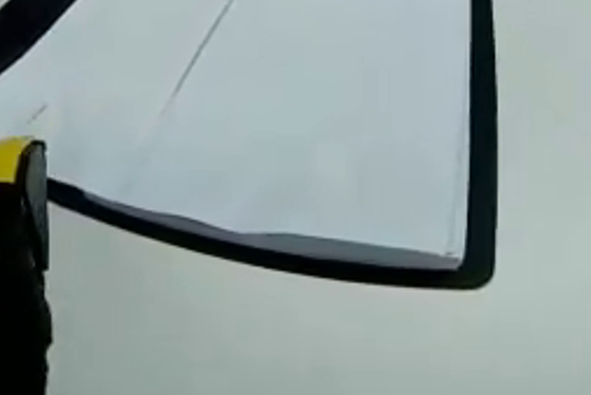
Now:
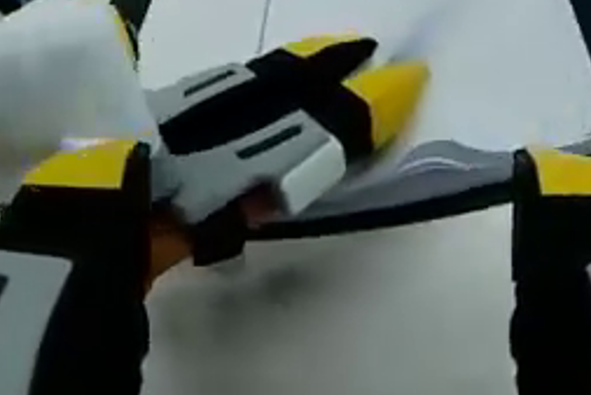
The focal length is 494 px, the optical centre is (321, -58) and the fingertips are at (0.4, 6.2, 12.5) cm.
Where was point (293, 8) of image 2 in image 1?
[229, 48]
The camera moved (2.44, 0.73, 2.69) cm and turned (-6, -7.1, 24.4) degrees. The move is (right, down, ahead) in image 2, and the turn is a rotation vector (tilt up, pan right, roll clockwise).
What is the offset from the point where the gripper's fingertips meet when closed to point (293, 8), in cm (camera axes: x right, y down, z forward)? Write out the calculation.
Same point in image 1: (229, 48)
Lens distortion: small
With the camera's turn undone = (229, 48) rotated by (6, 7.1, -24.4) degrees = (330, 10)
Parallax in x = 330 - 293 = 37 px
Pixels from centre = 330 - 321 = 9 px
Depth = (focal length · move right - pixels from centre · move ahead) / parallax = (494 · 2.44 - 9 · 2.69) / 37 = (1205.36 - 24.21) / 37 = 1181.15 / 37 = 31.9 cm
Right of the camera = (x - centre x) · depth / focal length = (293 - 321) · 31.9 / 494 = -1.8 cm
Down from the camera = (y - centre y) · depth / focal length = (8 - (-58)) · 31.9 / 494 = 4.3 cm
From the fingertips = (right, down, depth) - fingertips = (-1.8, 4.3, 31.9) - (0.4, 6.2, 12.5) = (-2.2, -1.9, 19.4) cm
Between the fingers? no
